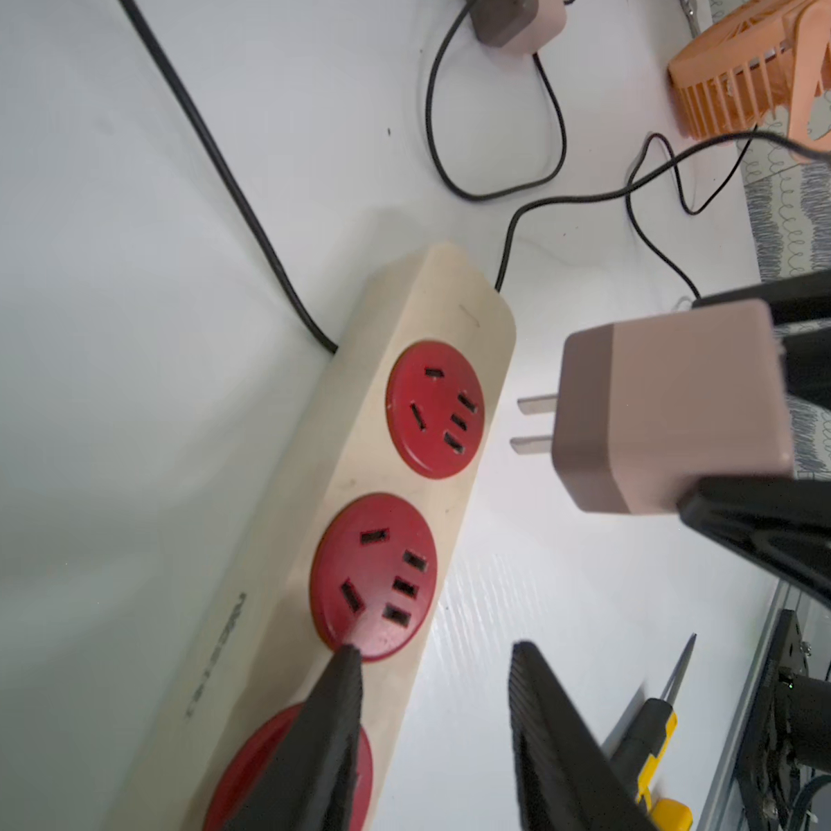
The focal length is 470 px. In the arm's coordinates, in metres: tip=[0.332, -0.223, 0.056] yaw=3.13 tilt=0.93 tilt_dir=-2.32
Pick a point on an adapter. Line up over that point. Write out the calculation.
Adapter: pixel (669, 402)
Going straight down, the gripper lands at: (394, 650)
Offset right in the image ~ 0.043 m
Offset up in the image ~ 0.053 m
Image right, in the arm's axes = (cos(yaw), sin(yaw)) = (cos(3.13), sin(3.13)) = (-1.000, 0.012)
Image up, in the arm's axes = (-sin(yaw), cos(yaw)) = (-0.012, -1.000)
Move = offset right * image right + offset up * image up = 0.043 * (-1.000, 0.012) + 0.053 * (-0.012, -1.000) = (-0.044, -0.052) m
New position = tip + move = (0.332, -0.223) + (-0.044, -0.052) = (0.288, -0.275) m
Distance to move = sqrt((-0.044)**2 + (-0.052)**2) = 0.068 m
Lined up to begin with (within 0.02 m)? 0.068 >= 0.02, so no
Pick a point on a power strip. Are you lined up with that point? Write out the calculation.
Power strip: pixel (433, 318)
Going straight down, the gripper lands at: (394, 650)
Offset right in the image ~ 0.015 m
Offset up in the image ~ 0.078 m
Image right, in the arm's axes = (cos(yaw), sin(yaw)) = (cos(3.13), sin(3.13)) = (-1.000, 0.012)
Image up, in the arm's axes = (-sin(yaw), cos(yaw)) = (-0.012, -1.000)
Move = offset right * image right + offset up * image up = 0.015 * (-1.000, 0.012) + 0.078 * (-0.012, -1.000) = (-0.016, -0.078) m
New position = tip + move = (0.332, -0.223) + (-0.016, -0.078) = (0.316, -0.301) m
Distance to move = sqrt((-0.016)**2 + (-0.078)**2) = 0.080 m
Lined up (within 0.02 m)? 0.080 >= 0.02, so no
